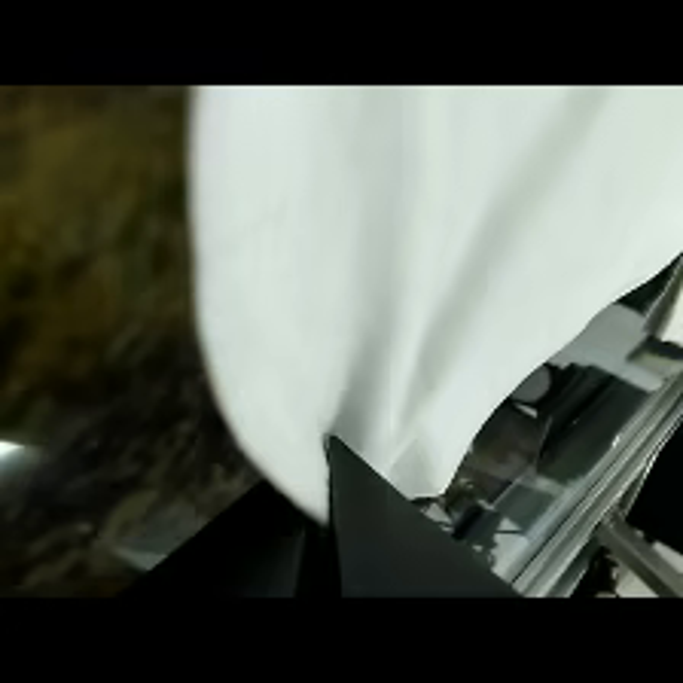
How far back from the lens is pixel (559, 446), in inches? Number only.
18.0
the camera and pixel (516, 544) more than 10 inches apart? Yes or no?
Yes
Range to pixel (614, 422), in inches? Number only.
20.3
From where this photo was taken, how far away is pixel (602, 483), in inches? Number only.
21.9
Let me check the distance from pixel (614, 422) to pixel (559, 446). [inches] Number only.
3.3
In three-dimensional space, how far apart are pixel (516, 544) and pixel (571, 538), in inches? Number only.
4.5
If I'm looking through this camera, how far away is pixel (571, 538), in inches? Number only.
22.1
